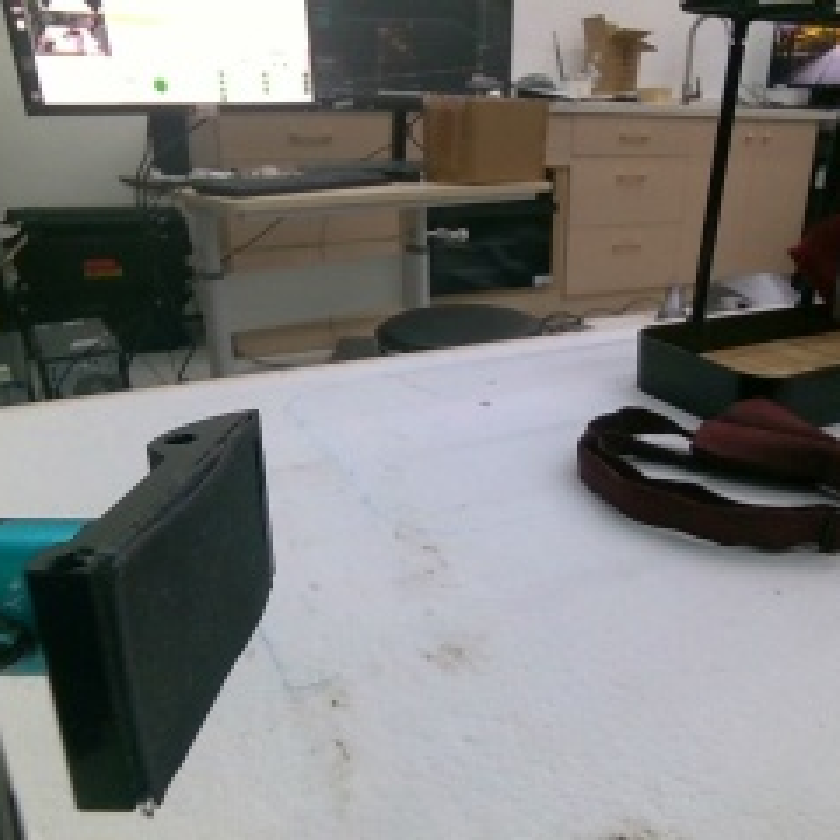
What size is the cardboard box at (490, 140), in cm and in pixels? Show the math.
Real size ≈ 26.4 cm
Edge pixels: (425, 140), (544, 140)
Size in pixels = 544 − 425 = 119 px
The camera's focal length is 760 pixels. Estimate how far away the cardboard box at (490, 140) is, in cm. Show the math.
Distance = focal length × real size ÷ size in pixels = 760 × 26.4 ÷ 119 = 168.6 cm
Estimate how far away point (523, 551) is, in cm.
25.7
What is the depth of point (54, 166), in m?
2.620
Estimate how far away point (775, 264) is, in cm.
325.2
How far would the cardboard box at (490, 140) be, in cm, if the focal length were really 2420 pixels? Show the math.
Distance = focal length × real size ÷ size in pixels = 2420 × 26.4 ÷ 119 = 536.9 cm
